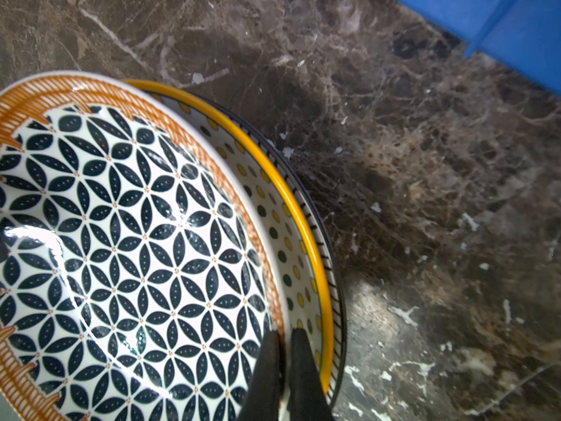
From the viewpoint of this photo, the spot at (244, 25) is 13 cm away.
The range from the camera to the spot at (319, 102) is 12 cm.
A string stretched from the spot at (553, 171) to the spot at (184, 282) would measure 18 cm.
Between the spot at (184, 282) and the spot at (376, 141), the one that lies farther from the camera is the spot at (184, 282).
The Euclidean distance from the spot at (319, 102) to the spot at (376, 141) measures 4 cm.
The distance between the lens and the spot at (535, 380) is 10 cm.
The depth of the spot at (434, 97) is 10 cm.
